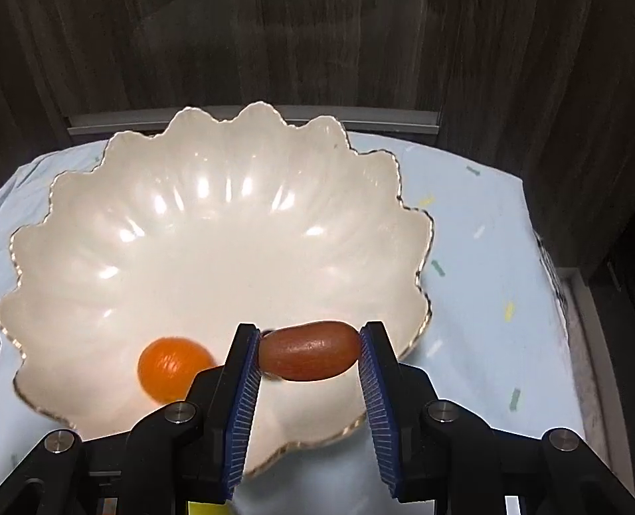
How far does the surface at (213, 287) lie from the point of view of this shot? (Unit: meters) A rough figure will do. About 0.29 m.
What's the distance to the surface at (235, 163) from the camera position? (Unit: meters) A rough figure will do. Somewhere near 0.33 m.
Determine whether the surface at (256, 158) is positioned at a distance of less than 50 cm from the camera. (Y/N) Y
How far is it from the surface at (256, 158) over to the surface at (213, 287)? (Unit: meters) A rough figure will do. Around 0.11 m.
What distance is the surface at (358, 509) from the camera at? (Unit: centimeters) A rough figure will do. The camera is 20 cm from the surface at (358, 509).
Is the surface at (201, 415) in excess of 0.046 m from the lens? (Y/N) Y
